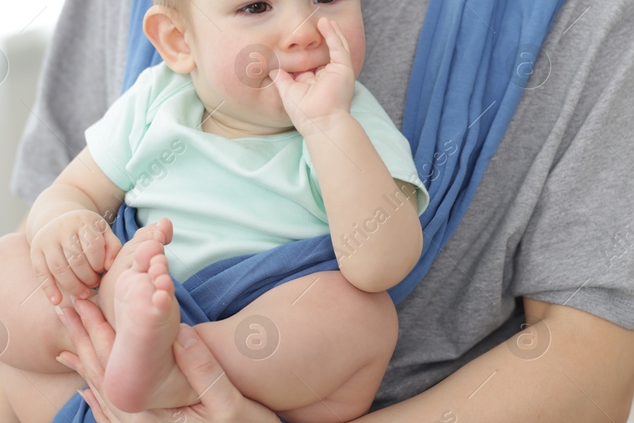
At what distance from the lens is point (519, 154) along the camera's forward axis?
0.84 metres

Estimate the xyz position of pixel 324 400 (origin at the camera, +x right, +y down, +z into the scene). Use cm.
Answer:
(1, 17, 77)

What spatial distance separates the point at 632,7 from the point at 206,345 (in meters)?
0.50

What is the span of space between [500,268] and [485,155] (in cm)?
11

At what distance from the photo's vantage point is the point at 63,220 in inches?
30.6

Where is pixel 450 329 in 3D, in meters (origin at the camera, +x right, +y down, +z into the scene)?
(0.13, 0.12, 0.87)

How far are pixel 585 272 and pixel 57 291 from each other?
0.47 meters

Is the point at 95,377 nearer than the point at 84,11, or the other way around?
the point at 95,377

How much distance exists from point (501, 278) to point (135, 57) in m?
0.45

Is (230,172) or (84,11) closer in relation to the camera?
(230,172)

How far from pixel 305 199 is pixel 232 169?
73 mm

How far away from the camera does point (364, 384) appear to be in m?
0.76

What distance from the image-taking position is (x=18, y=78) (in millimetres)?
2570

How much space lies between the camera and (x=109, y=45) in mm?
1026

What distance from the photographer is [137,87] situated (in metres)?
0.87

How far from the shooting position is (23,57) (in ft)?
8.40

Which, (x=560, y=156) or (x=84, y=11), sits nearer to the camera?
(x=560, y=156)

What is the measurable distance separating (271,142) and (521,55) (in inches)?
10.0

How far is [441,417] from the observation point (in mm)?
788

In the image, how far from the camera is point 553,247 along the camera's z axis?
808 millimetres

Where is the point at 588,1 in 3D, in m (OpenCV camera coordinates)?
(0.26, -0.20, 0.82)
